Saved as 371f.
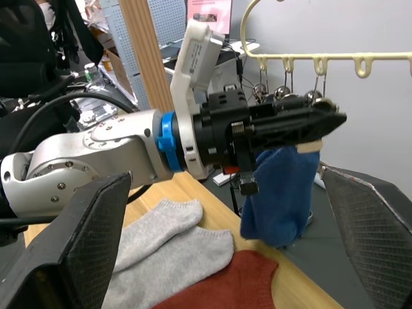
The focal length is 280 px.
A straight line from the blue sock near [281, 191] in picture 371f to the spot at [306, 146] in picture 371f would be 11.0 cm long.
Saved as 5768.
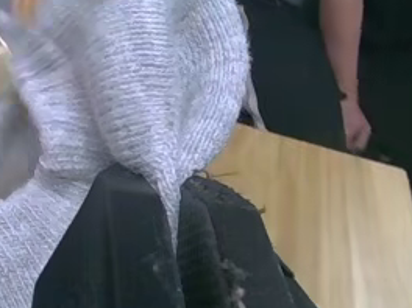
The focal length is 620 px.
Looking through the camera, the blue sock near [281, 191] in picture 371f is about 30.8 cm away.
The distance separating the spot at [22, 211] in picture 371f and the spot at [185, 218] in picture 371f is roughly 24.7 cm.
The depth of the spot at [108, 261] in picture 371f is 8.2 cm.
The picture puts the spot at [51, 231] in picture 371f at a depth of 6.5 cm.
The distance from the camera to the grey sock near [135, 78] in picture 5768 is 8.9 cm.
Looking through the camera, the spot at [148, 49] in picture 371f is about 49.3 cm away.
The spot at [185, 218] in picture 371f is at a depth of 41.4 cm.
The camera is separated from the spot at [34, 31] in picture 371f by 138.6 cm.
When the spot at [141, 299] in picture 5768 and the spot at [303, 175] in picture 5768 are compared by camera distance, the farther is the spot at [303, 175] in picture 5768.
